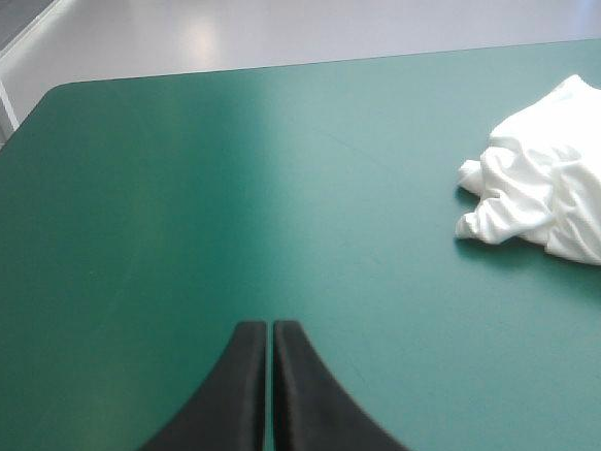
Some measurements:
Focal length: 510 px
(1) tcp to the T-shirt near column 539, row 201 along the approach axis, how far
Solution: 10.1in
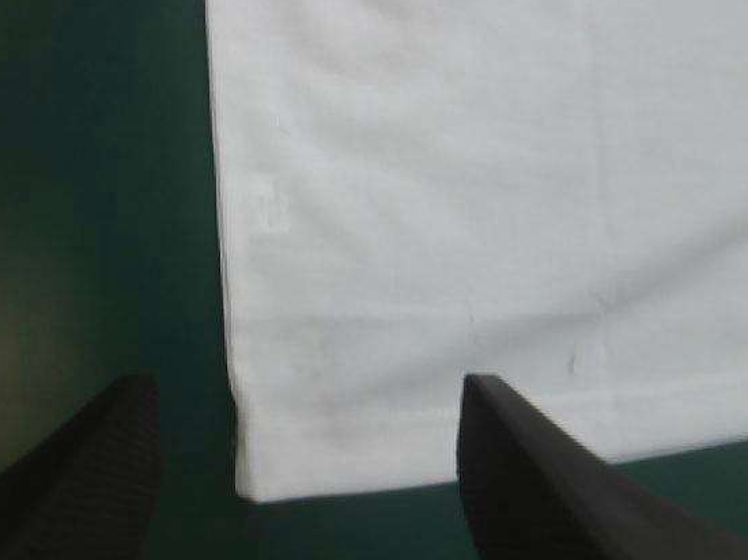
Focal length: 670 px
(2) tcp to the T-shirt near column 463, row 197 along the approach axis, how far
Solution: 4.4in
